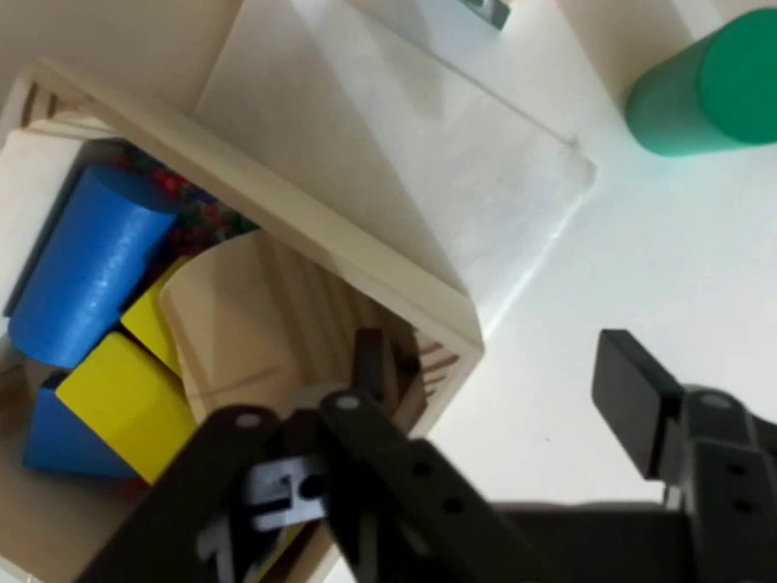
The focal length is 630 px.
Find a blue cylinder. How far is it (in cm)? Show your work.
Position in the image: (117, 217)
Endpoints: (36, 360), (140, 176)
Span in pixels = √((140 - 36)² + (360 - 176)²) = 211 px
True span ≈ 6.5 cm
Distance from the camera = focal length × true span / span in pixels = 630 × 6.5 / 211 = 19.4 cm
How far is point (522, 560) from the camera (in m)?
0.075
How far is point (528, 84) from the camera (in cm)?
19.6
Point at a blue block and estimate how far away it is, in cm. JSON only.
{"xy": [64, 445], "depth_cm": 20.7}
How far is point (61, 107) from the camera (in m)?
0.155
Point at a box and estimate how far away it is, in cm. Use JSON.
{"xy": [37, 520], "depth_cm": 19.5}
